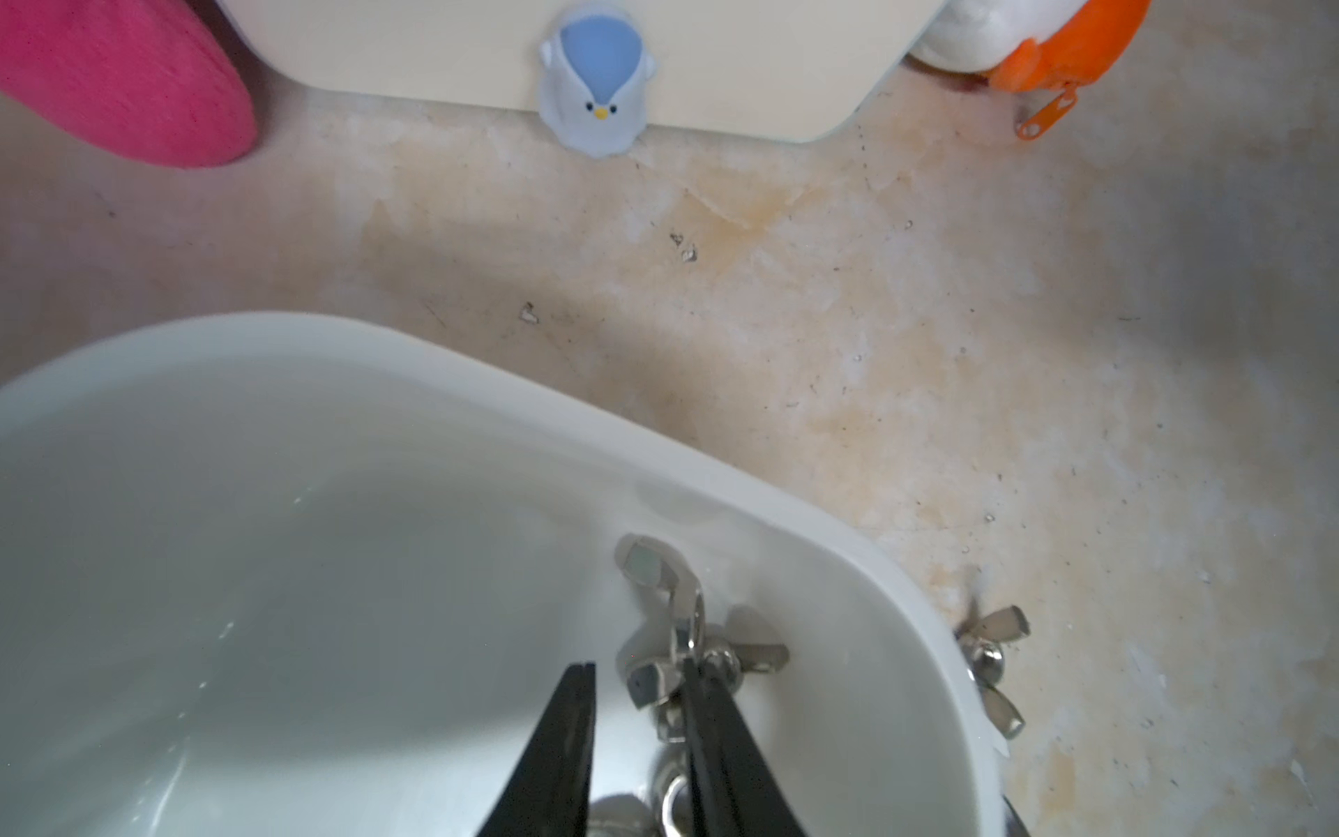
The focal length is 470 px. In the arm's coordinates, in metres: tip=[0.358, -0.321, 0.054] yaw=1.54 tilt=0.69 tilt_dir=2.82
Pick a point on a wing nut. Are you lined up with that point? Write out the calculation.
Wing nut: pixel (752, 655)
Going straight down, the gripper lands at: (624, 641)
Offset right in the picture: about 0.033 m
Offset up in the picture: about -0.003 m
Picture right, in the arm's axes = (cos(yaw), sin(yaw)) = (cos(1.54), sin(1.54)) = (0.031, 1.000)
Picture up, in the arm's axes = (-sin(yaw), cos(yaw)) = (-1.000, 0.031)
Move = offset right * picture right + offset up * picture up = 0.033 * (0.031, 1.000) + (-0.003) * (-1.000, 0.031) = (0.004, 0.033) m
Target = tip + move = (0.358, -0.321) + (0.004, 0.033) = (0.362, -0.288) m
Length of the move = sqrt(0.004^2 + 0.033^2) = 0.033 m
Lined up (within 0.02 m)? 0.033 >= 0.02, so no
